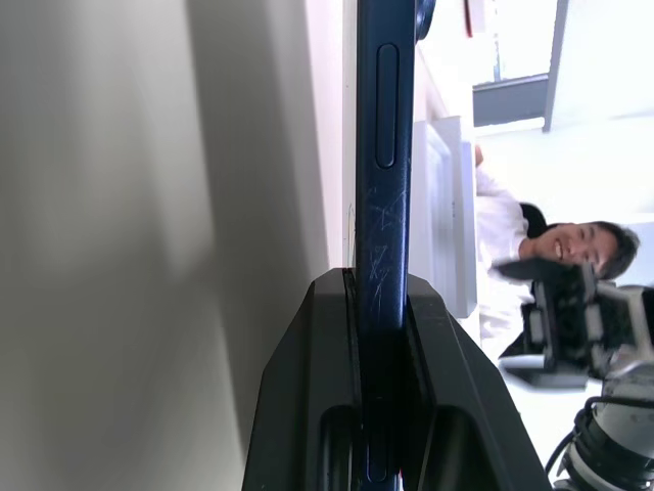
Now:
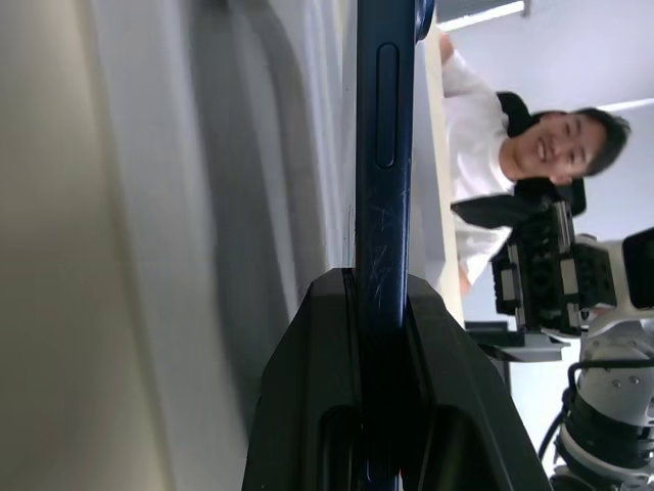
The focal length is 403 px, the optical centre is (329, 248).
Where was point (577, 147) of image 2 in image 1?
[591, 250]
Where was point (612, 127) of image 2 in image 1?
[622, 237]
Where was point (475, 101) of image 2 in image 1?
[500, 203]
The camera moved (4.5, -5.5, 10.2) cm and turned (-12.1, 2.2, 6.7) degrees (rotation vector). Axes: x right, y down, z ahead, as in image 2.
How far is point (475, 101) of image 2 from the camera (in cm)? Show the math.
Same point in image 1: (500, 203)
Lens distortion: small
Without the rotation = (500, 203) rotated by (12.1, -2.2, -6.7) degrees = (479, 95)
Parallax in y = 95 − 101 = -6 px, too small to triangulate
Estimated depth ≈ 98.0 cm
